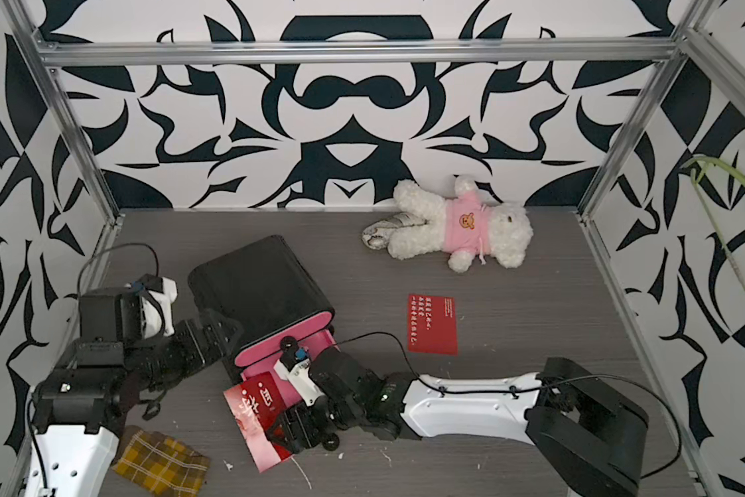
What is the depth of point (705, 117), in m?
0.895
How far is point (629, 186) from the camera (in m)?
1.117
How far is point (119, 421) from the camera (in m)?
0.508
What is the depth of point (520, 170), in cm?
118.5
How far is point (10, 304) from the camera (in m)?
0.897
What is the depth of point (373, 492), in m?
0.828
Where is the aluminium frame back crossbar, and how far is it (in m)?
(48, 50), 0.930 m
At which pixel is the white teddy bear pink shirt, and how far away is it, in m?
(471, 225), 1.093 m
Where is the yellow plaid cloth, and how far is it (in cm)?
(178, 471), 83.0 cm
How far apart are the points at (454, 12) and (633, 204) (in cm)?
57.9
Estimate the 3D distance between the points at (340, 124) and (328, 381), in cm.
61.8
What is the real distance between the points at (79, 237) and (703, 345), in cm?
126.5
